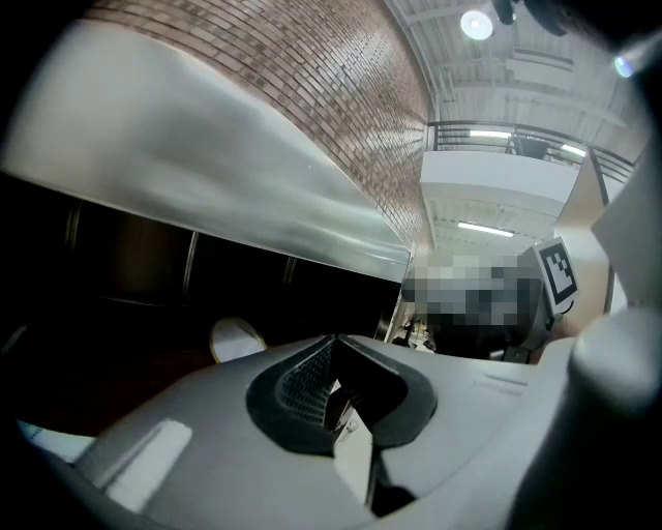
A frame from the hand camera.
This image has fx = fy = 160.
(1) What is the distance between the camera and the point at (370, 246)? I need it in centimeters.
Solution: 19.1 centimeters
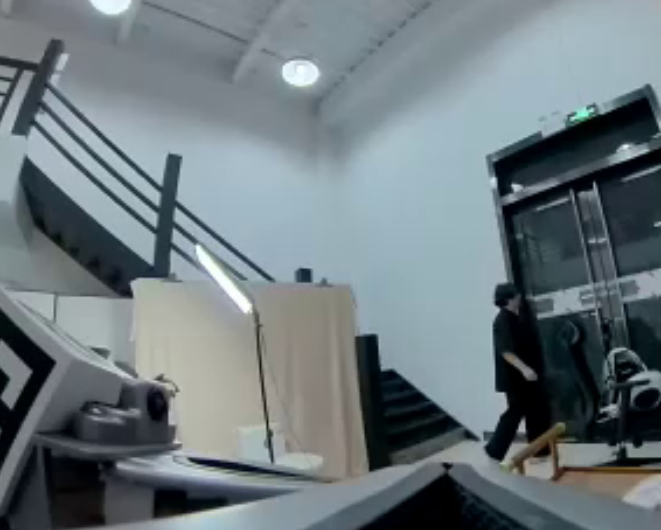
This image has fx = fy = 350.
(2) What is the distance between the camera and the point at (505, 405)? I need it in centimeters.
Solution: 310.0 centimeters
